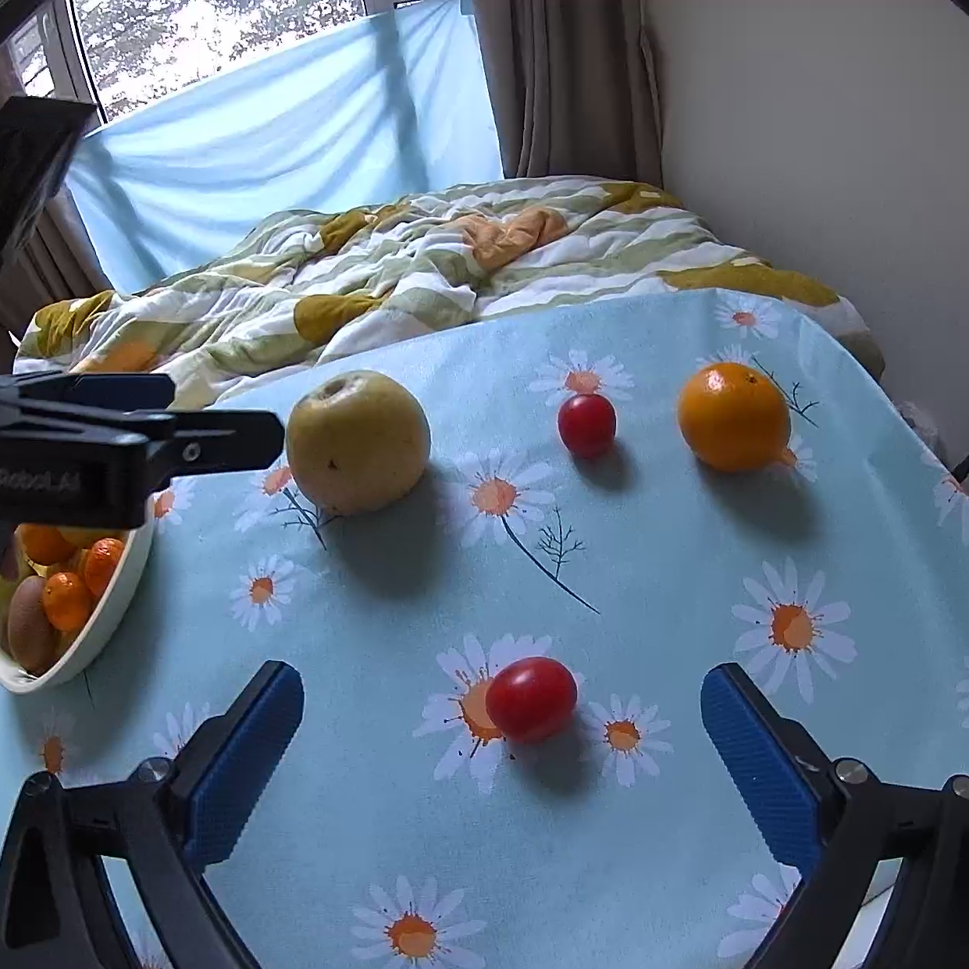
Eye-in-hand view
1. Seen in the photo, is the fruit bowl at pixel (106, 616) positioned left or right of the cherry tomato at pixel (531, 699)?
Left
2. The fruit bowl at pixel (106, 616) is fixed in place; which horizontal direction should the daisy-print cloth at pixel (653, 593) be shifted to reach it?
Left
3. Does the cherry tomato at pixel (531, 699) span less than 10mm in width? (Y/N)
N
